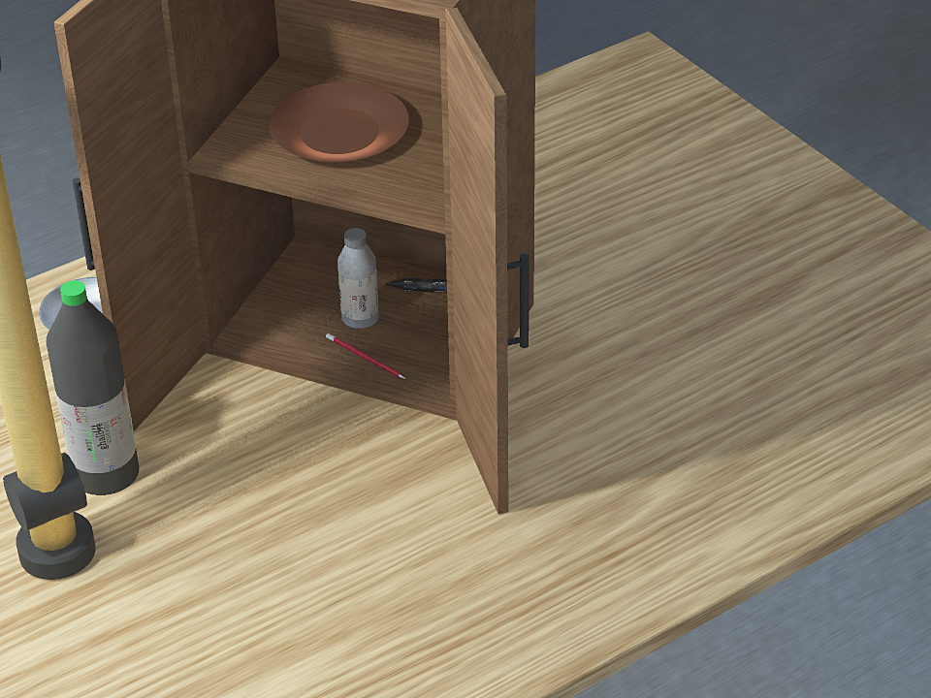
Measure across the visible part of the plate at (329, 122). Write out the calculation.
True size ≈ 18.3 cm
Endpoints: (269, 122), (408, 122)
Size in pixels = 408 - 269 = 139 px
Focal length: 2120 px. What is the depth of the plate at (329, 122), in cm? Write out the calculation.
Distance = focal length * true size / size in pixels = 2120 * 18.3 / 139 = 279.1 cm
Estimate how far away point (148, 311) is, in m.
2.777
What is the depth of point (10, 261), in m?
2.347
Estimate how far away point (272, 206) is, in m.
3.028
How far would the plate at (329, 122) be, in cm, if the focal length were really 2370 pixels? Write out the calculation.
Distance = focal length * true size / size in pixels = 2370 * 18.3 / 139 = 312.0 cm
